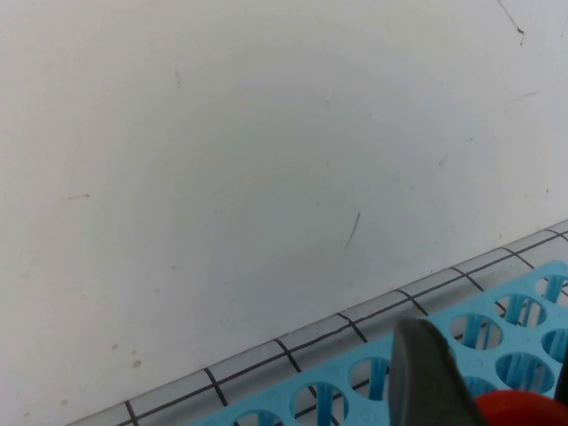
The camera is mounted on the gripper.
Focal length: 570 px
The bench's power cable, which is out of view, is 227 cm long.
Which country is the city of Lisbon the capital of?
Lisbon is the capital of Portugal.
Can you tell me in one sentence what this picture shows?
A blue rack full of holes sits beside a tiled edge and a scuffed white wall, with a dark gripper finger and something red at the bottom.
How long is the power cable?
The power cable is 227 cm long.
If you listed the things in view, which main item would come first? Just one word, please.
Rack
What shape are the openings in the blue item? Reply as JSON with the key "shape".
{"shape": "round"}
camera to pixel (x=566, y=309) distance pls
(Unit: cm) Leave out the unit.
31.7
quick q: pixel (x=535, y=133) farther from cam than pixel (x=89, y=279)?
Yes
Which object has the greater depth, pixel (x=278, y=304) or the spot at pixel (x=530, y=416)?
pixel (x=278, y=304)
